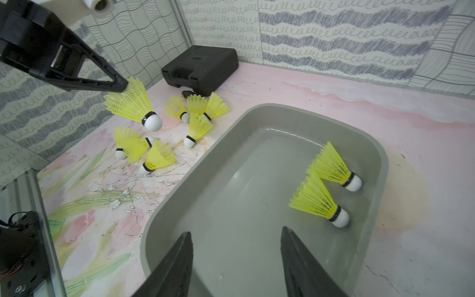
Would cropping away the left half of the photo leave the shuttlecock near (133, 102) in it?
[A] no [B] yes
[A] no
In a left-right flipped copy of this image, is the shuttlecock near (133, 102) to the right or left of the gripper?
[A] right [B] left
[A] right
